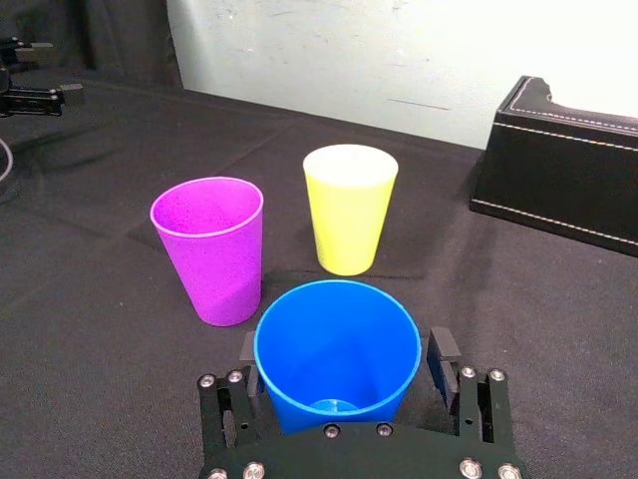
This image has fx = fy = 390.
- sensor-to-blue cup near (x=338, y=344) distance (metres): 0.194
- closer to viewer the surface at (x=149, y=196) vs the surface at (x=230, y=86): surface at (x=149, y=196)
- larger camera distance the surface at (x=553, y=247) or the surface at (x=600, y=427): surface at (x=553, y=247)
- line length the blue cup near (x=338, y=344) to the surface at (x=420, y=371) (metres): 0.068
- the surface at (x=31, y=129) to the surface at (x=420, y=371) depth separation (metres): 0.296
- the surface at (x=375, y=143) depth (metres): 0.490
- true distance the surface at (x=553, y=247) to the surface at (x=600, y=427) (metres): 0.161
